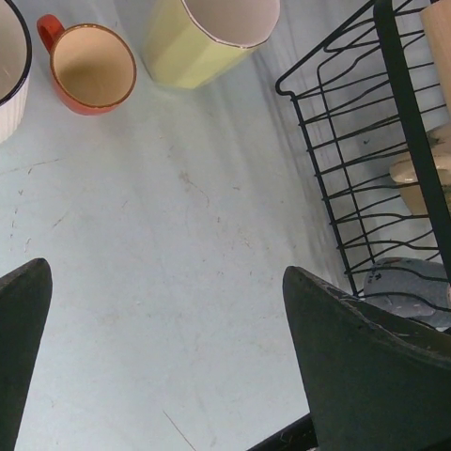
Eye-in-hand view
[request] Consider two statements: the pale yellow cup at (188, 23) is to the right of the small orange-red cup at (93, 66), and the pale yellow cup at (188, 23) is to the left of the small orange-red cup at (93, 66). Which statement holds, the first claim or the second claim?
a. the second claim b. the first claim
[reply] b
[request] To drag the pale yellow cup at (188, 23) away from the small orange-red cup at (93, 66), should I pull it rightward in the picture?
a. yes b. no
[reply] a
